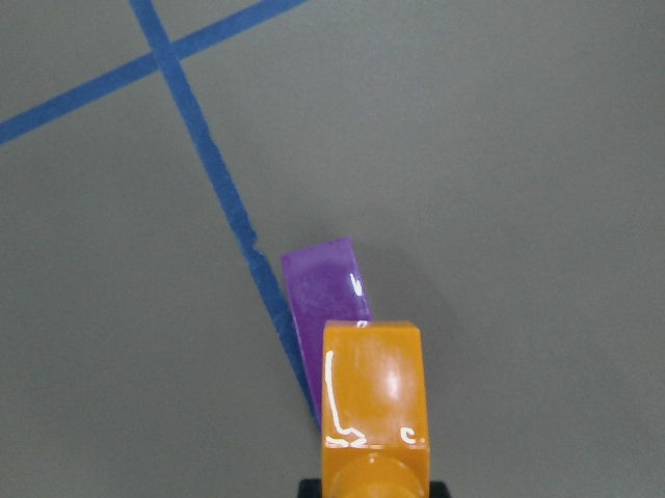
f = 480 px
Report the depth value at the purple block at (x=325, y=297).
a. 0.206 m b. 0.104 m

a

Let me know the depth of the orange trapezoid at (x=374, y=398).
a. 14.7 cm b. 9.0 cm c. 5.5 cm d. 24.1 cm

a

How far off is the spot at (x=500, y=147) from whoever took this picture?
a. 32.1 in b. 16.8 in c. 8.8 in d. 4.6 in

c

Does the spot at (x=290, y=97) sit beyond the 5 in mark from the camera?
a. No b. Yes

b

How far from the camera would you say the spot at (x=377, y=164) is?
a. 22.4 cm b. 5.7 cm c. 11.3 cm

a

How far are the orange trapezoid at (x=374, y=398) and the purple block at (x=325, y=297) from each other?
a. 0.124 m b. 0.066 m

b

